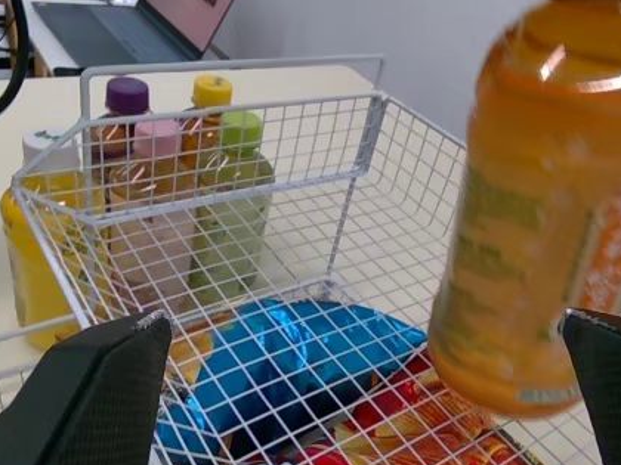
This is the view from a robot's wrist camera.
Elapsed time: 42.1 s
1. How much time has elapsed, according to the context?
The elapsed time is 42.1 s.
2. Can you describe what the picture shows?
A bottle of orange liquid is held up by dark gripper fingers beside a white wire basket containing shiny packages, with several colorful capped bottles and a laptop on the table behind.
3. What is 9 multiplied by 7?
9 multiplied by 7 is 63.
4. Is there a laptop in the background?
Yes, part of an open laptop is visible at the top of the photo.
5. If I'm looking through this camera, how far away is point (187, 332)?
Roughly 33.8 cm.
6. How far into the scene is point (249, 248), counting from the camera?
Roughly 45.9 cm.
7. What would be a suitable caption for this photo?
A gripper holds an orange bottle near a white wire basket.
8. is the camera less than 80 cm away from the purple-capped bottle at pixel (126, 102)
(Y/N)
Y.
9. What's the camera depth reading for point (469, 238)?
Roughly 17.7 cm.
